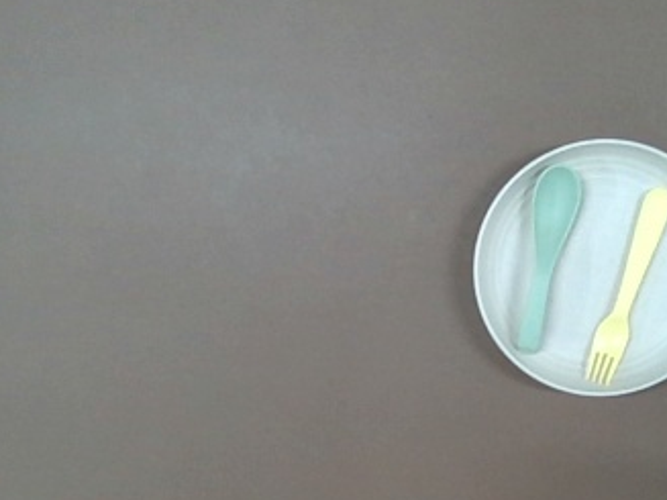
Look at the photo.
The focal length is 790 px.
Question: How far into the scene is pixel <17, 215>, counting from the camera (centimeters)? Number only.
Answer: 70.4

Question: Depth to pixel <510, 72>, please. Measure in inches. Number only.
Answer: 24.7

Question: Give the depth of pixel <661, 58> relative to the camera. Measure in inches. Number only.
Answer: 23.9

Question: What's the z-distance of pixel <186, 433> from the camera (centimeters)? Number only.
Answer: 68.0

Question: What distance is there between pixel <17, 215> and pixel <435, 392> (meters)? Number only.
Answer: 0.381

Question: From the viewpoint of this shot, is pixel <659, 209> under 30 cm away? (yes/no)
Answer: no

